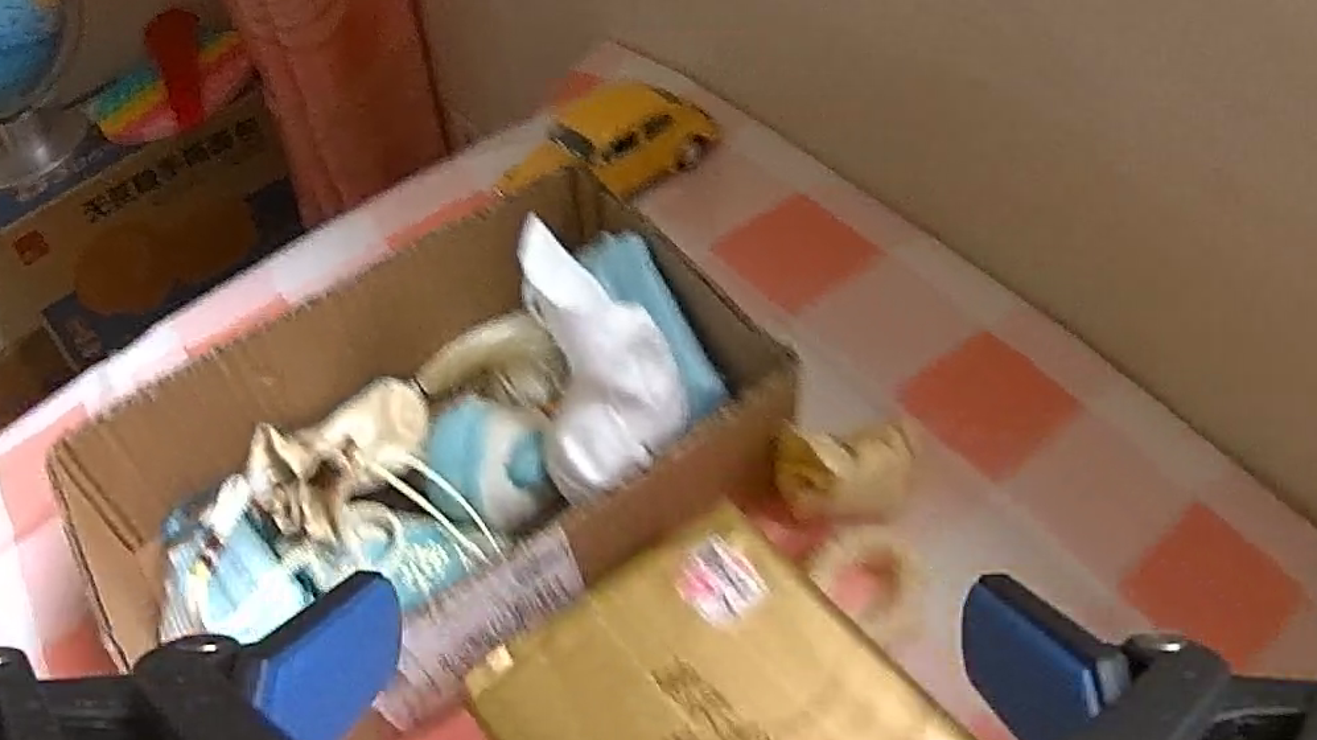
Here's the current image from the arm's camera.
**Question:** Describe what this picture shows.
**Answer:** A gripper with blue-padded fingers is held over a red and white checked surface with a cardboard box of mixed blue, white and cream items, a smaller tan box and a yellow toy car.

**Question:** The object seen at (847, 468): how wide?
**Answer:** 46 millimetres wide.

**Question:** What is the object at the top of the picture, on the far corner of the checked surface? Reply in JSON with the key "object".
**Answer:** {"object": "yellow toy car"}

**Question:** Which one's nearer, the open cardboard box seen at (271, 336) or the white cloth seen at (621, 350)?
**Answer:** Pretty sure it's the white cloth.

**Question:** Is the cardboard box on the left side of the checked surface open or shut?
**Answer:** It is open, with its contents showing.

